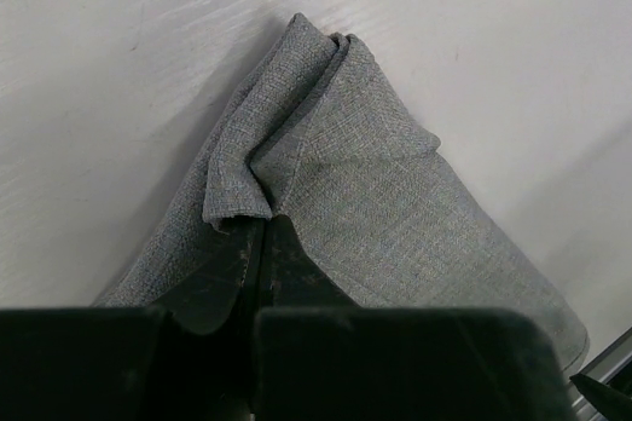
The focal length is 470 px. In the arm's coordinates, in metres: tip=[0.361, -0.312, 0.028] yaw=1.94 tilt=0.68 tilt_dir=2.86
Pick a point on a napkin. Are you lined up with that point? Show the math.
Napkin: pixel (380, 186)
Going straight down, the gripper lands at: (250, 203)
Error right in the picture ≈ 0.051 m
Error up in the picture ≈ -0.001 m
Picture right, in the arm's axes = (cos(yaw), sin(yaw)) = (cos(1.94), sin(1.94)) = (-0.361, 0.933)
Picture up, in the arm's axes = (-sin(yaw), cos(yaw)) = (-0.933, -0.361)
Move = error right × picture right + error up × picture up = 0.051 × (-0.361, 0.933) + (-0.001) × (-0.933, -0.361) = (-0.017, 0.048) m
New position = tip + move = (0.361, -0.312) + (-0.017, 0.048) = (0.344, -0.264) m
Distance to move = √((-0.017)² + 0.048²) = 0.051 m
Lined up (within 0.02 m)? 0.051 ≥ 0.02, so no
